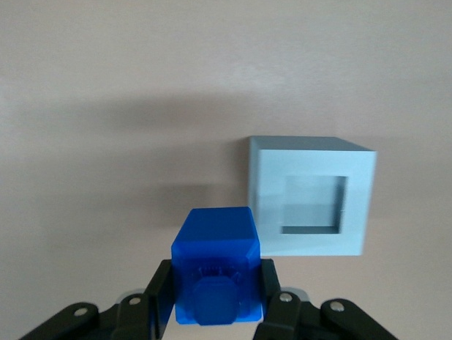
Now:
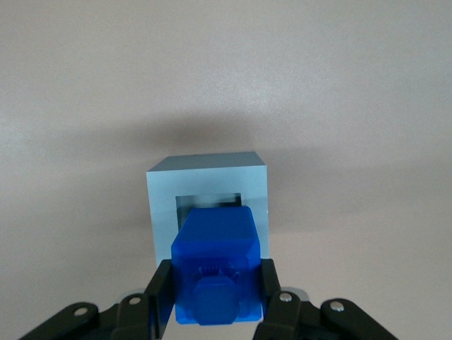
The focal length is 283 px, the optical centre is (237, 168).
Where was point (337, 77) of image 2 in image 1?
[425, 69]
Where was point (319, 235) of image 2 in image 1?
[385, 222]
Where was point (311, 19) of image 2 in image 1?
[409, 8]
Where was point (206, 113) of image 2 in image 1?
[294, 96]
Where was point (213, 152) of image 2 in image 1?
[296, 135]
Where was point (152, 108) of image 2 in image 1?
[242, 86]
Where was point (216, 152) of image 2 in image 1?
[299, 135]
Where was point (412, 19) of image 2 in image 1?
out of view
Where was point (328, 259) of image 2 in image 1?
[389, 245]
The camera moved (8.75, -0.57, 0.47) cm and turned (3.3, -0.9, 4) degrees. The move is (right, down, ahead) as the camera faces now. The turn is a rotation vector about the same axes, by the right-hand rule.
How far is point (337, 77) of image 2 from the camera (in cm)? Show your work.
In image 1: (425, 69)
Lens distortion: small
Corrected for the turn = (425, 69) rotated by (-3.3, 0.9, -4) degrees = (421, 73)
Parallax in x = 421 − 337 = 84 px
Pixels from centre = 421 − 237 = 184 px
Depth = (focal length × move right − pixels from centre × move ahead) ÷ parallax = (283 × 8.75 − 184 × 0.47) ÷ 84 = (2476.25 − 86.48) ÷ 84 = 2389.77 ÷ 84 = 28.4 cm
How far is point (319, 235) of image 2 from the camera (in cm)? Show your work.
In image 1: (385, 222)
Lens distortion: small
Corrected for the turn = (385, 222) rotated by (-3.3, 0.9, -4) degrees = (397, 229)
Parallax in x = 397 − 319 = 78 px
Pixels from centre = 397 − 237 = 160 px
Depth = (focal length × move right − pixels from centre × move ahead) ÷ parallax = (283 × 8.75 − 160 × 0.47) ÷ 78 = (2476.25 − 75.2) ÷ 78 = 2401.05 ÷ 78 = 30.8 cm
